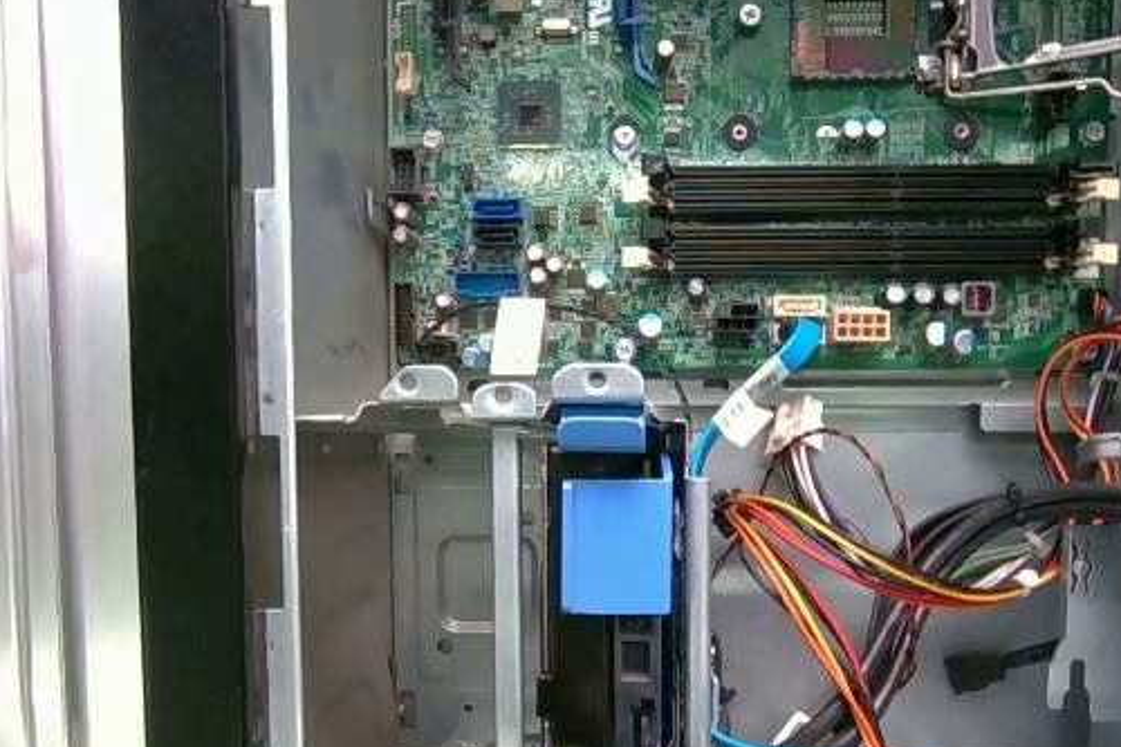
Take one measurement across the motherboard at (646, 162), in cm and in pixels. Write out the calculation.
Real size ≈ 23.8 cm
Edges: (391, 162), (1104, 162)
Size in pixels = 1104 - 391 = 713 px
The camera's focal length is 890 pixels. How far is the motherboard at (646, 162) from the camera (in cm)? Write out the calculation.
Distance from the camera = focal length × real size / size in pixels = 890 × 23.8 / 713 = 29.7 cm
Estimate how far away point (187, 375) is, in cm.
15.5
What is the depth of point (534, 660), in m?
0.18
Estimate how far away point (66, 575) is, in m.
0.34
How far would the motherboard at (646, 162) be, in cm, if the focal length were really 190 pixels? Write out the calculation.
Distance from the camera = focal length × real size / size in pixels = 190 × 23.8 / 713 = 6.3 cm
